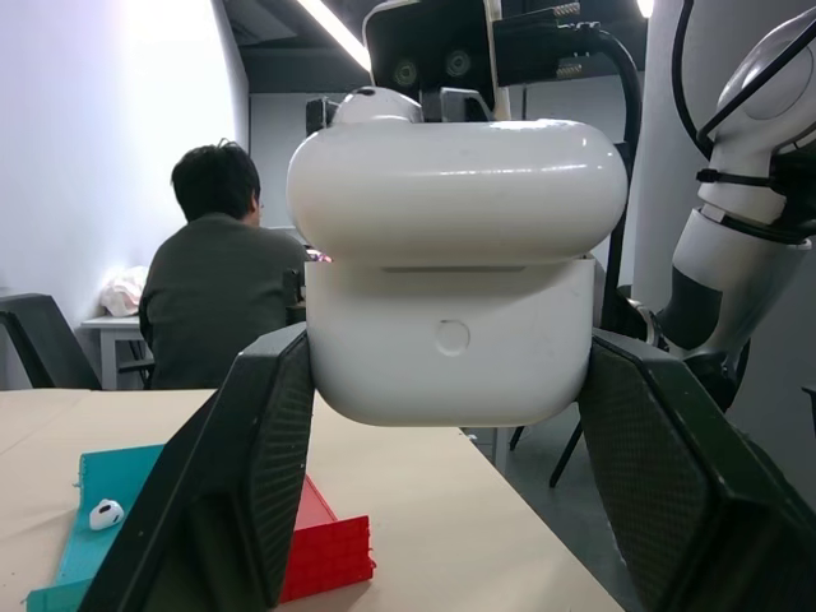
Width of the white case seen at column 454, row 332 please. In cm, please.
4.7 cm
